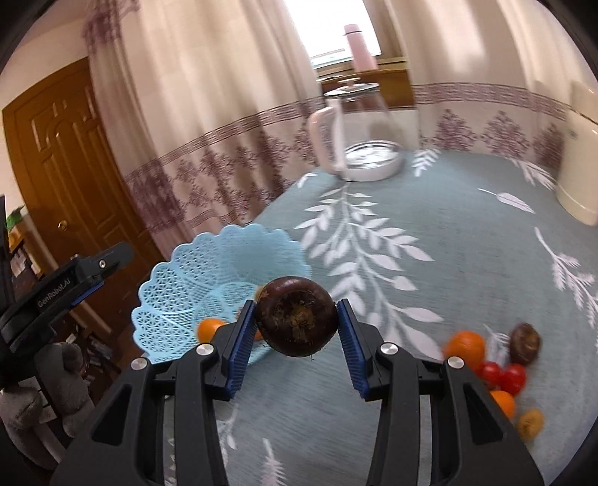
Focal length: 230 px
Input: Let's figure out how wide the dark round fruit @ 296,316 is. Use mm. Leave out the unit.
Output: 40
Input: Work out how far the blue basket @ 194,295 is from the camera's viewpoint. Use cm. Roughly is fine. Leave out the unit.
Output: 29
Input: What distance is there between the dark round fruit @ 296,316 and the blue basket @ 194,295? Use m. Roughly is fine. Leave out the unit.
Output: 0.24
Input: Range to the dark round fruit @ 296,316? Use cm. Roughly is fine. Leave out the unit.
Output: 11
